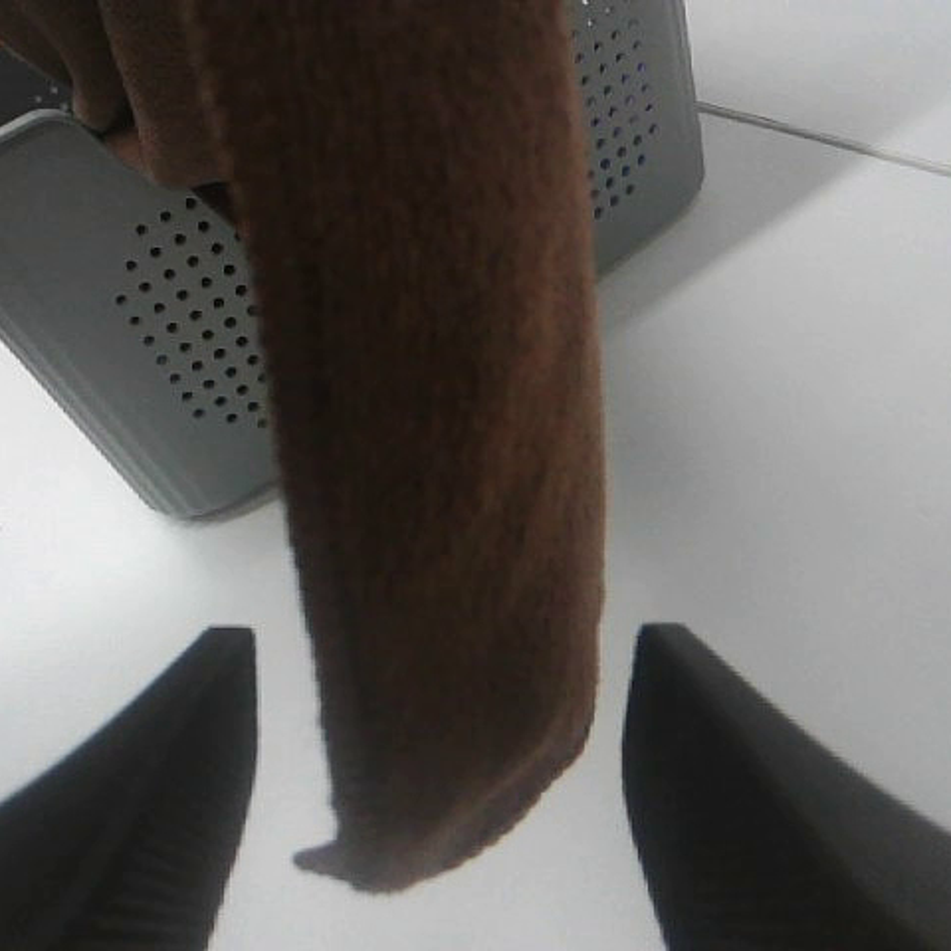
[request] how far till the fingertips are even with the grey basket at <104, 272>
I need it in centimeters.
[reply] 26.4
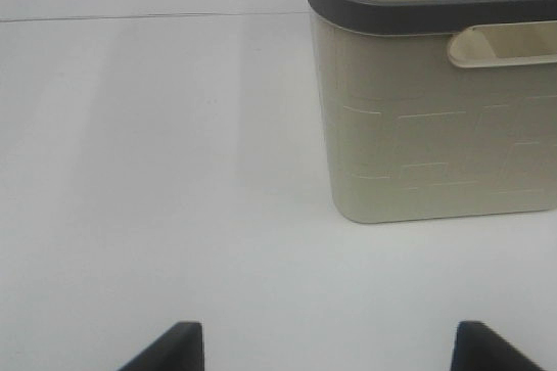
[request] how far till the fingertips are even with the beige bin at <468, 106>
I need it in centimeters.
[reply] 24.3
